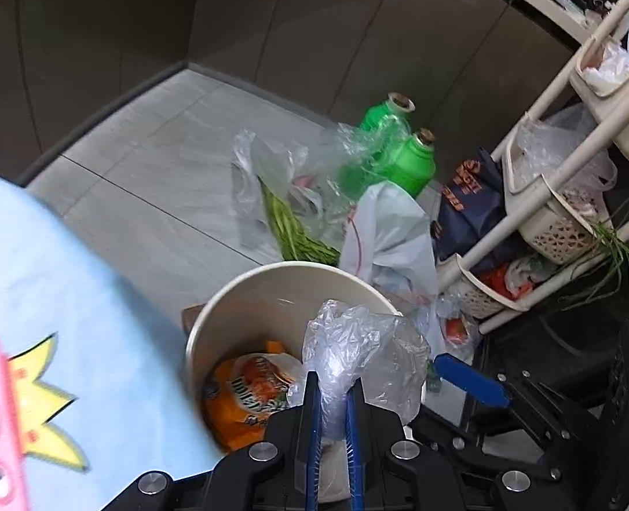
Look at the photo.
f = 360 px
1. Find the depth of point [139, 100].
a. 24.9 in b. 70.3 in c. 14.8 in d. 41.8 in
d
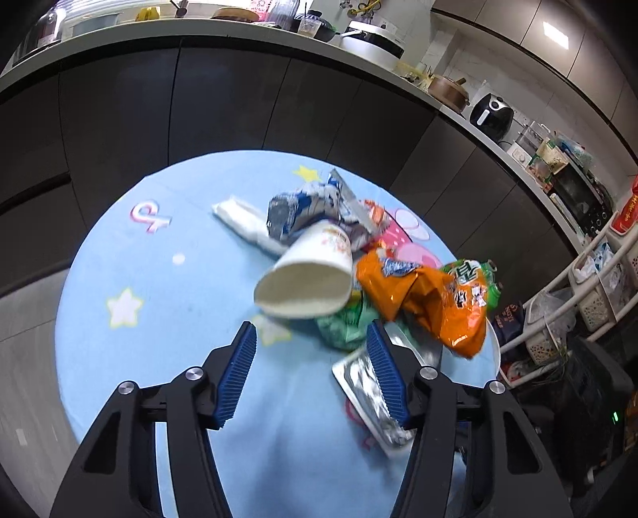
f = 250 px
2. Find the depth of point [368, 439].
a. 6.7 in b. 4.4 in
a
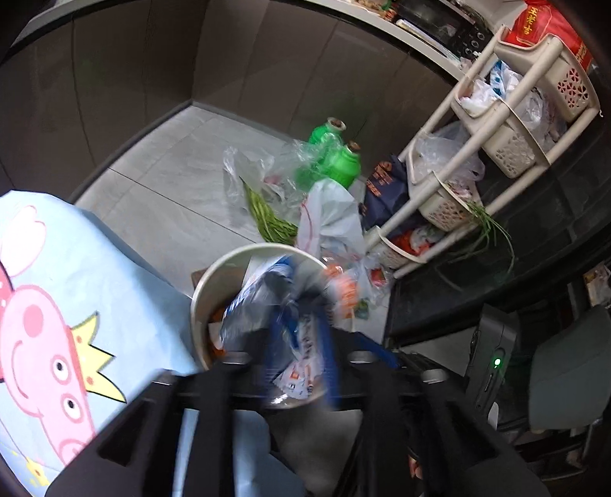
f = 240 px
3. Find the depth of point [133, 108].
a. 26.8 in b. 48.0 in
a
